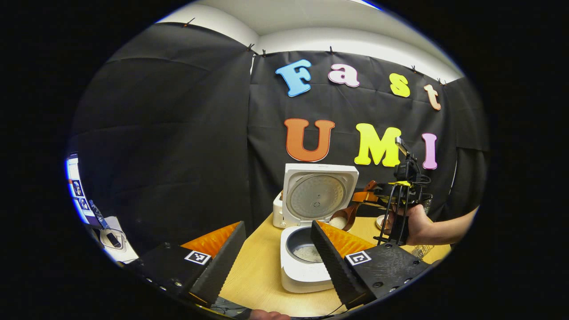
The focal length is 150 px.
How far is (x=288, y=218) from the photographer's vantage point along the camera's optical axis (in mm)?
462

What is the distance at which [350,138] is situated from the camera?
0.824 metres

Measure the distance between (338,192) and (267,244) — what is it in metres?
0.388

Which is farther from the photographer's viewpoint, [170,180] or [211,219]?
[211,219]

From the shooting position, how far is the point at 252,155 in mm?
953

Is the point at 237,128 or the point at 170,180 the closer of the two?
the point at 170,180

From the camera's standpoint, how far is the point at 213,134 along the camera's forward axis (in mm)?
695

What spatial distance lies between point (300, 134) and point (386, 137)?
0.585 metres

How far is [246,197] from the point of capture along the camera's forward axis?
953 millimetres

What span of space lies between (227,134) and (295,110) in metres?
0.468

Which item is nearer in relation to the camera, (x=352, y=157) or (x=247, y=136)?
(x=352, y=157)

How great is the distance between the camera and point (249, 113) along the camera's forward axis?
900mm

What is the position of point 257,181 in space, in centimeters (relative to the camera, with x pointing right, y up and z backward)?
(-18.6, -15.2, -97.2)

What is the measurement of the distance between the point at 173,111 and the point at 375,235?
3.943ft

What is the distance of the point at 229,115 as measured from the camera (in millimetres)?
762

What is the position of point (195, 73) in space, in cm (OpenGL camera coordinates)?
(-46.9, 53.1, -49.4)

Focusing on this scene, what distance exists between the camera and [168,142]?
0.488m
